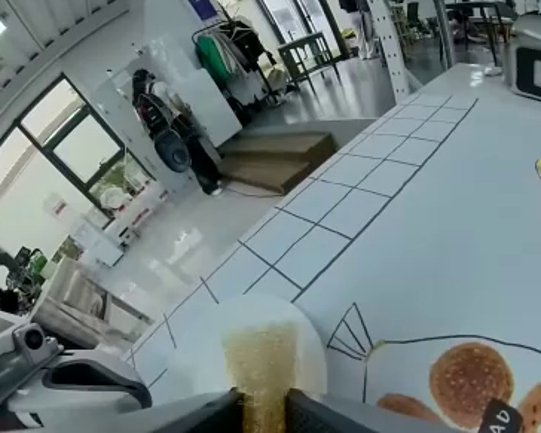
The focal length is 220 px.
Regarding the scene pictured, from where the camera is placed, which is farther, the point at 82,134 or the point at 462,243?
the point at 82,134

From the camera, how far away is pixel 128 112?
99.45 inches

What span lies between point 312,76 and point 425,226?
4.410m

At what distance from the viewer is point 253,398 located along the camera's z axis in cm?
7.5

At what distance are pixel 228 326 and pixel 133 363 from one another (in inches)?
6.23

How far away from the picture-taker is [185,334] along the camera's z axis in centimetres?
20.9

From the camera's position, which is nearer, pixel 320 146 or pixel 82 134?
pixel 320 146

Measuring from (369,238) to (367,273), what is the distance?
1.49 inches

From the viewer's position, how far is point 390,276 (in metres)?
0.159

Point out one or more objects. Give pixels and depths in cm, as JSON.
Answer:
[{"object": "yellow sponge", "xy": [263, 389], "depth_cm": 7.6}]

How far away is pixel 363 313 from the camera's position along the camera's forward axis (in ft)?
0.479

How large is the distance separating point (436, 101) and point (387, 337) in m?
0.443

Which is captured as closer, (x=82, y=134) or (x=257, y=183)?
(x=257, y=183)

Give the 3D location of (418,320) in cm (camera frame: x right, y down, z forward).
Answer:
(10.1, 6.4, 12.4)

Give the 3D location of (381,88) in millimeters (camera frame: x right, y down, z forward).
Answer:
(1119, -1377, 2198)

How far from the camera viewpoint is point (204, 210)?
8.208 ft

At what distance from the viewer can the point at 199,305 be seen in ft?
0.759

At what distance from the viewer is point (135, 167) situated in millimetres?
3243
